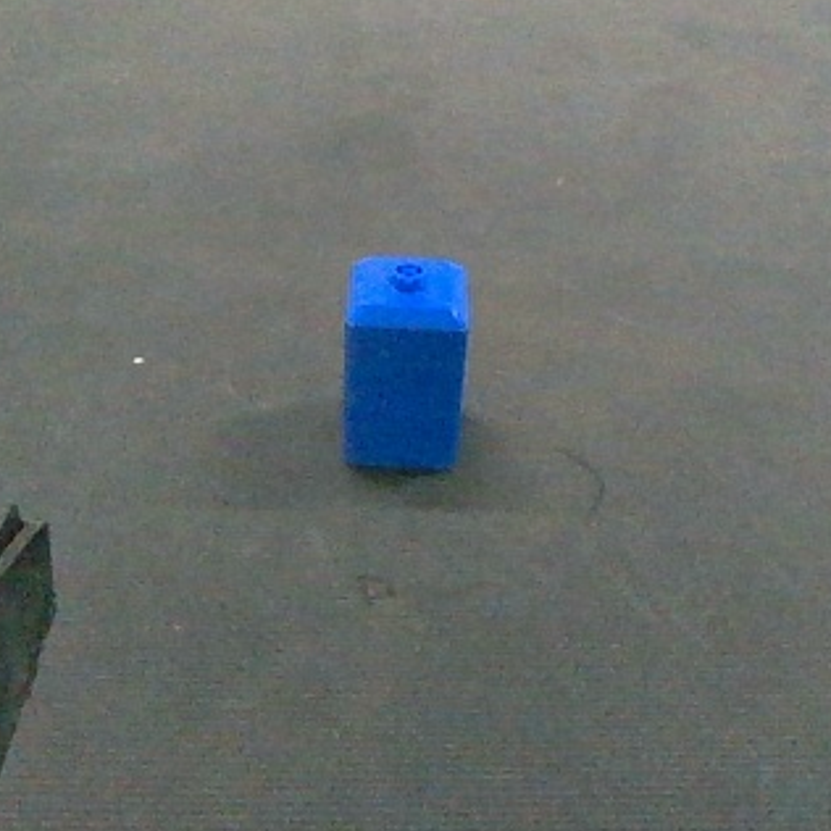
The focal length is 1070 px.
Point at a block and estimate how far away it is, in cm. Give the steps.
Pixel: (406, 361)
Endpoints: (402, 468), (409, 258)
Span in the image = √((409 - 402)² + (468 - 258)²) = 210 px
Physical span ≈ 8.2 cm
Depth = focal length × physical span / span in the image = 1070 × 8.2 / 210 = 41.8 cm
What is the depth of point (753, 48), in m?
0.921
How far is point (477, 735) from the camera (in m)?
0.318
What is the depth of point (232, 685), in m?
0.329
